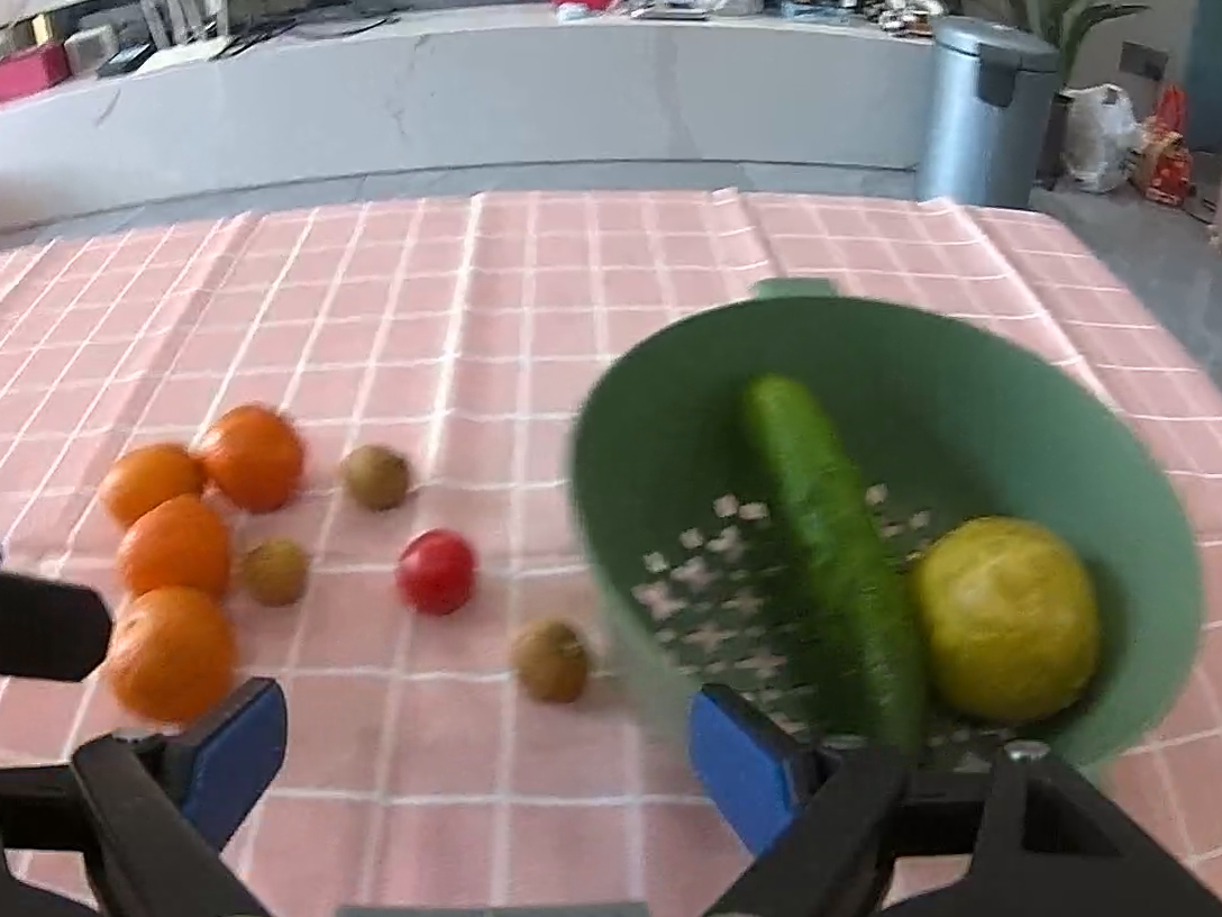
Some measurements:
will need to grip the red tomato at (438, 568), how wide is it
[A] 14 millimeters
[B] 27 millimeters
B
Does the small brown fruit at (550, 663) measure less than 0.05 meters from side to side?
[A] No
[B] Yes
B
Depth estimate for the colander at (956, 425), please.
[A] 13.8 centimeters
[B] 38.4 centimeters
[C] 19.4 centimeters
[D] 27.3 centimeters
D
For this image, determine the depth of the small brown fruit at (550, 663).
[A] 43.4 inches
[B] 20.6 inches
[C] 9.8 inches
C
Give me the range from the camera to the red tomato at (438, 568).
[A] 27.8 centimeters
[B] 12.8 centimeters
A
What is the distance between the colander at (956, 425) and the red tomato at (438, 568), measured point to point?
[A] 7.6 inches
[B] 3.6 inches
A
